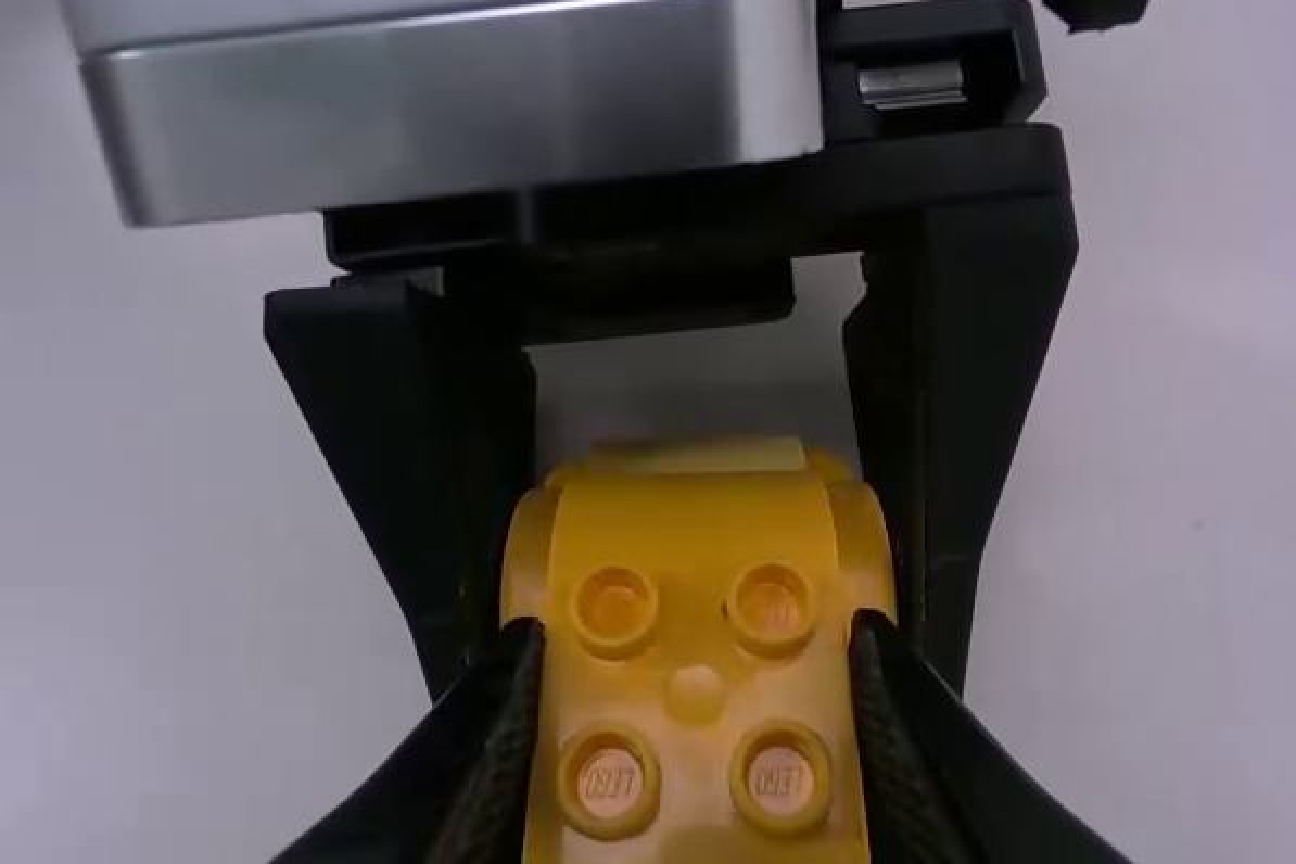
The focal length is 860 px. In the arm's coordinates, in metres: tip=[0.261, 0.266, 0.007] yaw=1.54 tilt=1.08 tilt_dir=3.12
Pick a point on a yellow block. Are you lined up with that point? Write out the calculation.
Yellow block: at (695, 572)
Going straight down, the gripper lands at: (703, 665)
Gap right in the image: about 0.000 m
Gap up in the image: about 0.007 m
Image right, in the arm's axes = (cos(yaw), sin(yaw)) = (cos(1.54), sin(1.54)) = (0.031, 1.000)
Image up, in the arm's axes = (-sin(yaw), cos(yaw)) = (-1.000, 0.031)
Move = gap right * image right + gap up * image up = 0.000 * (0.031, 1.000) + 0.007 * (-1.000, 0.031) = (-0.007, 0.000) m
Target = tip + move = (0.261, 0.266) + (-0.007, 0.000) = (0.254, 0.266) m
Distance to move = sqrt((-0.007)^2 + 0.000^2) = 0.007 m
Lined up (within 0.02 m)? 0.007 < 0.02, so yes
